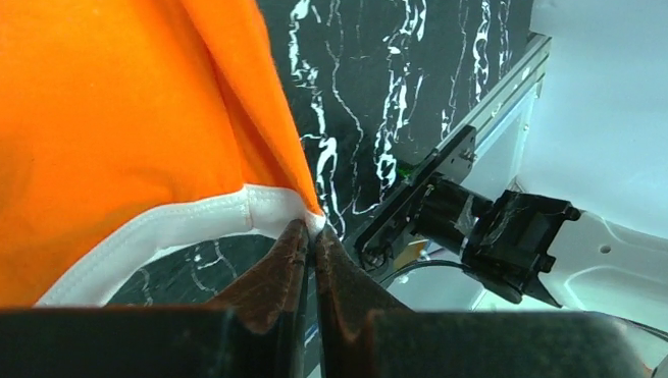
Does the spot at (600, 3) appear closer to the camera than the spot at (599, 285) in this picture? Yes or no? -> No.
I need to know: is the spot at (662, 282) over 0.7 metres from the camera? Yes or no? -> No.
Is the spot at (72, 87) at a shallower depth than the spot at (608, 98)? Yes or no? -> Yes.
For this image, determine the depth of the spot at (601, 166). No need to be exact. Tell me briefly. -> 0.63 metres from the camera.
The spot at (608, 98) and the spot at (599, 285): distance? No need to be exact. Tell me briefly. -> ~0.35 metres
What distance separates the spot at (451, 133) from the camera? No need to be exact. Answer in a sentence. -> It's roughly 0.46 metres from the lens.
